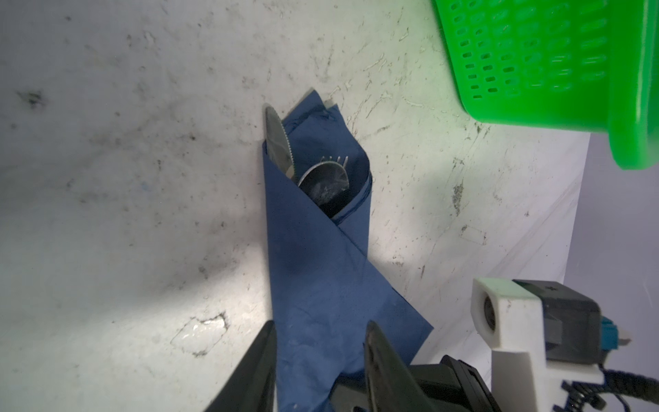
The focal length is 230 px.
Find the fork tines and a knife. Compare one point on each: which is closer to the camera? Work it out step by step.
Fork tines: pixel (335, 159), depth ≈ 13.9 cm
Knife: pixel (276, 139), depth ≈ 11.8 cm
Compare the depths: 11.8 < 13.9
Closer to the camera: knife
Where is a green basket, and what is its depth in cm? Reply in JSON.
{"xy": [534, 71], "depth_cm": 13.2}
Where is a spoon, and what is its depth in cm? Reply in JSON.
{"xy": [323, 182], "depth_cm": 13.3}
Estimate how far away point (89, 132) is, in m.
0.087
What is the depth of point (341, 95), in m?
0.137
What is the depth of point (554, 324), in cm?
11.2
